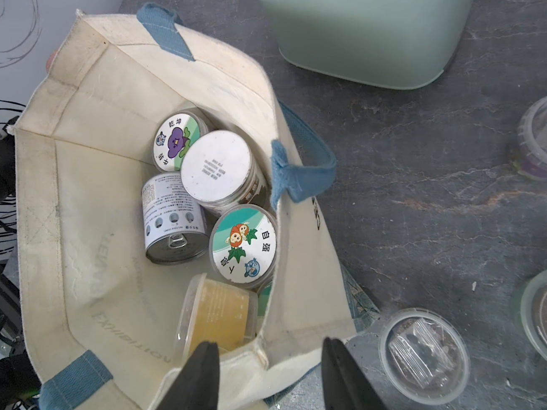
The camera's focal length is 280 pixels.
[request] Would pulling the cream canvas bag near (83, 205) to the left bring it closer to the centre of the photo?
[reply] no
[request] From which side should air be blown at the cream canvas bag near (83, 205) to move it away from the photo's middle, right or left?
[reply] right
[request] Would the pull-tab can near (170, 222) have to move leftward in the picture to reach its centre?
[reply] no
